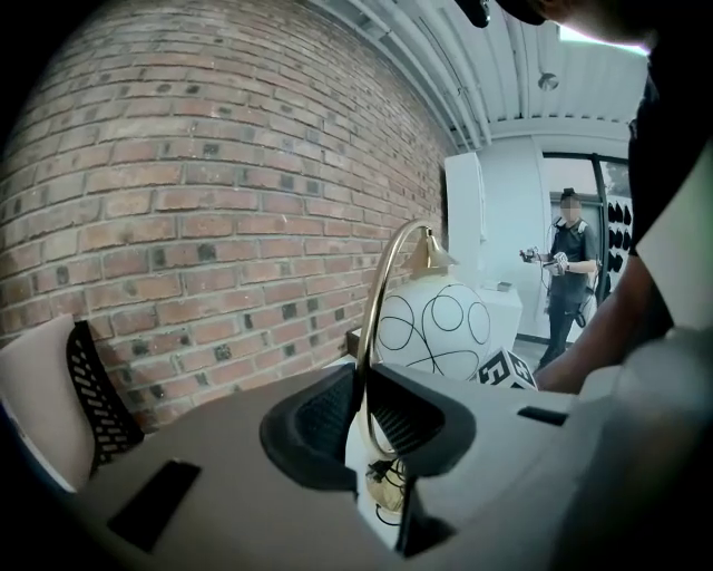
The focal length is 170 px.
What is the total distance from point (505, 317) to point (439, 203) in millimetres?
1011

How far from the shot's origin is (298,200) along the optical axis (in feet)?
1.382

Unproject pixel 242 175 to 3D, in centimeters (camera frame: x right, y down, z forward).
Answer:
(-27.5, -25.4, 30.7)

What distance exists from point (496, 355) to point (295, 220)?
20.52 inches

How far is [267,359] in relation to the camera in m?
0.407

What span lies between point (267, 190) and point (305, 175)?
12.6 cm

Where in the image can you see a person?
(568, 283)

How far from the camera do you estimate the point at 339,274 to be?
562mm

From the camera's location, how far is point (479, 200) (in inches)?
39.96

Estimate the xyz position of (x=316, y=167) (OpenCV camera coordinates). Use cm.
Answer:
(-12.9, -35.2, 44.3)

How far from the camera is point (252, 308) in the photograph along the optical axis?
0.371 m

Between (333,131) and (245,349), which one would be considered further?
(333,131)

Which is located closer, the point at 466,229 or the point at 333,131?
the point at 333,131

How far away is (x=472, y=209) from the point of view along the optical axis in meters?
1.062

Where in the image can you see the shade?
(436, 325)

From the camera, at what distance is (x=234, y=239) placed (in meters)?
0.324

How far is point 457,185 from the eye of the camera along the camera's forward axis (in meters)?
1.095

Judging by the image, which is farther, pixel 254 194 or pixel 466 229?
pixel 466 229

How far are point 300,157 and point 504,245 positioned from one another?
236.1 centimetres
